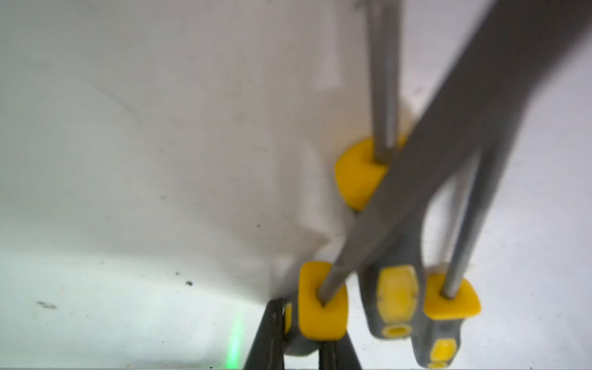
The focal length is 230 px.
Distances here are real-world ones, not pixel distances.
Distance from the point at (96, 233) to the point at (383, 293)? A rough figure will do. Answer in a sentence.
I'd say 79 millimetres.
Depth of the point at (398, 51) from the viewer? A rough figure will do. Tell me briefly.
Close to 32 millimetres.
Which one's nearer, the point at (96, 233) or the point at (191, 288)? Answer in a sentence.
The point at (96, 233) is nearer.
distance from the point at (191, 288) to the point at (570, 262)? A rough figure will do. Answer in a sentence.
That's roughly 129 millimetres.
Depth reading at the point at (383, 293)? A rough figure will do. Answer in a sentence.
I'd say 62 millimetres.
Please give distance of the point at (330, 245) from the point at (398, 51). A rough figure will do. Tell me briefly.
About 49 millimetres, straight-line.
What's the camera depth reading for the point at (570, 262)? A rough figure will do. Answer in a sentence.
The camera is 71 millimetres from the point at (570, 262).
